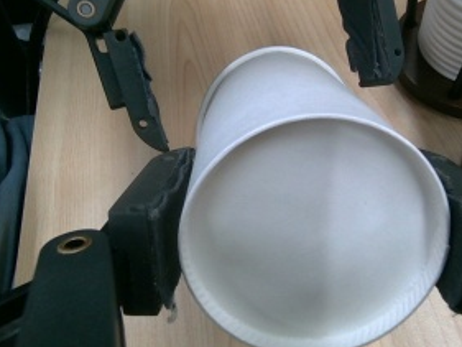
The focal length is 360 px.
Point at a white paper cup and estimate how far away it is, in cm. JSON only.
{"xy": [314, 229], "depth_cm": 7.1}
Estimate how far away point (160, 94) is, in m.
0.27
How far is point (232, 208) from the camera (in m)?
0.07
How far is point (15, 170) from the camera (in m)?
0.25
